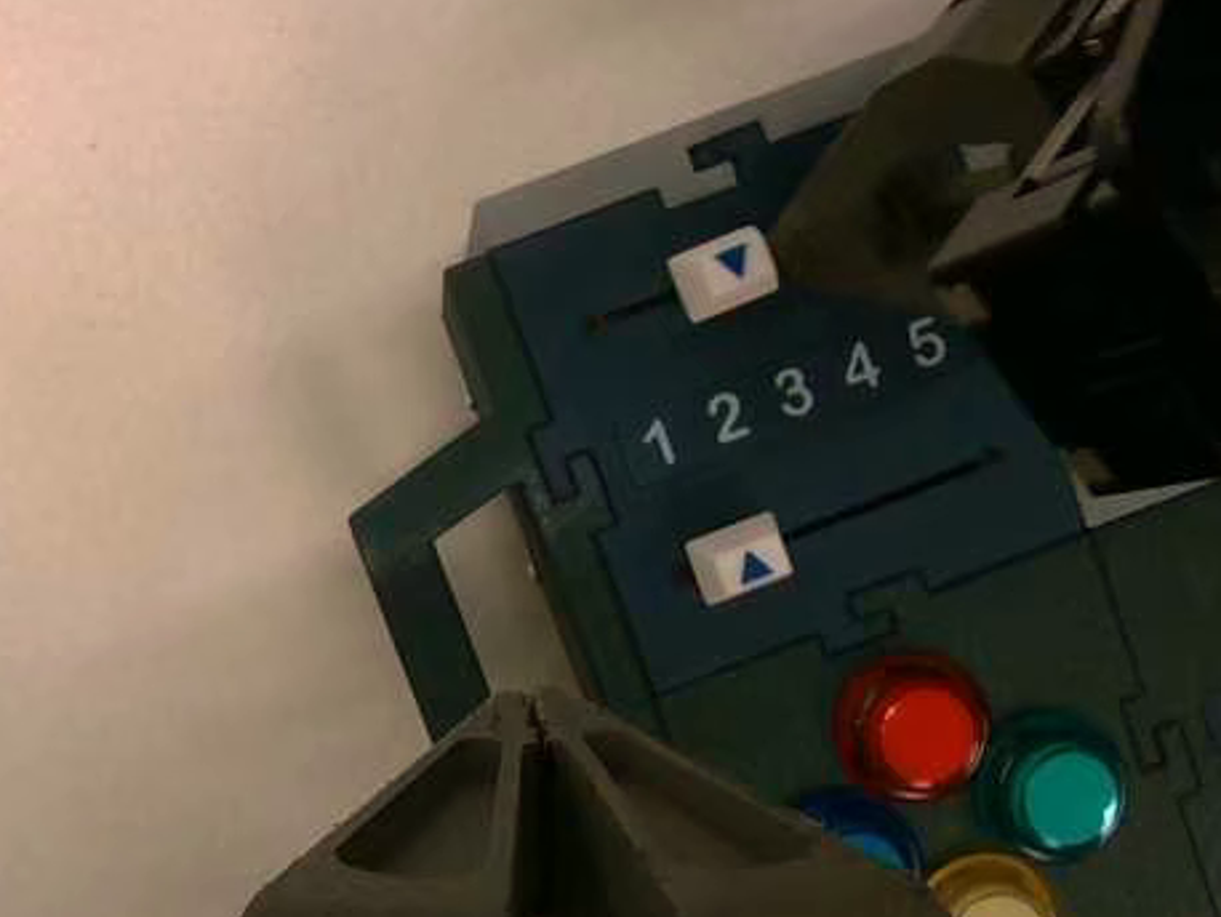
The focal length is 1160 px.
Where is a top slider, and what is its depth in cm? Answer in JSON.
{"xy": [729, 273], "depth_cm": 22.5}
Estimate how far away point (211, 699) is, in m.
0.33
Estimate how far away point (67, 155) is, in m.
0.32
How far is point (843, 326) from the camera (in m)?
0.24
